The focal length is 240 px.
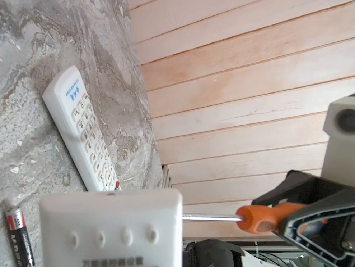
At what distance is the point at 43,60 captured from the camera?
198 mm

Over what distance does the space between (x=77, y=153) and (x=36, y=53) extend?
8.7 cm

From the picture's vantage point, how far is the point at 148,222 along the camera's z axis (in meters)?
0.080

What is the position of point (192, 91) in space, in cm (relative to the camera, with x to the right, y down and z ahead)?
(3.0, -9.7, 67.7)

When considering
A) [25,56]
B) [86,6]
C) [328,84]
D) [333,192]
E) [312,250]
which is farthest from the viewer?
[328,84]

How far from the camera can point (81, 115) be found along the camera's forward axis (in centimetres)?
20.7

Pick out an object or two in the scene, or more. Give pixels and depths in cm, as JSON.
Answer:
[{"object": "white remote control", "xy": [111, 248], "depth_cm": 7.5}, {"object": "screwdriver", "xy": [261, 215], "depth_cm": 20.8}]

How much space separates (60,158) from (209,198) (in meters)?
0.648

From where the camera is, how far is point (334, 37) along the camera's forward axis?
0.639 metres

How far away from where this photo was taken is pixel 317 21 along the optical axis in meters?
0.627

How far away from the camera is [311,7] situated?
0.618 metres

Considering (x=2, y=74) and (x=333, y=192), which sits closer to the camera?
(x=2, y=74)

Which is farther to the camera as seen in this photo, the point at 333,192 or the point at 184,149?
the point at 184,149

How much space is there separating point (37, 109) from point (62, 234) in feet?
0.463

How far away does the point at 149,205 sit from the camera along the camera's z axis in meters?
0.081

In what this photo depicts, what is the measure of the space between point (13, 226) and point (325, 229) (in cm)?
25.9

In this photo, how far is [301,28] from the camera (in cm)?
63.1

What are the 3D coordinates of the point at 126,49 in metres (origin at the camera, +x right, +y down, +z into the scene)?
(-0.101, -0.146, 0.466)
